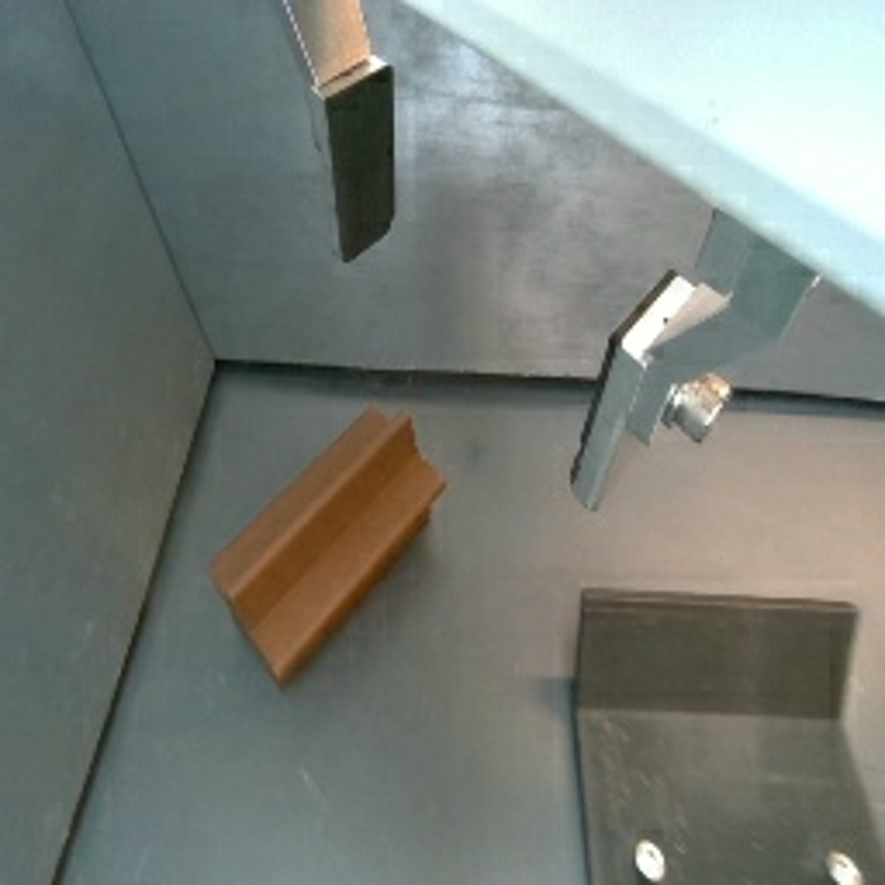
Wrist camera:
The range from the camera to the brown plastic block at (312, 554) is 9.3 in.
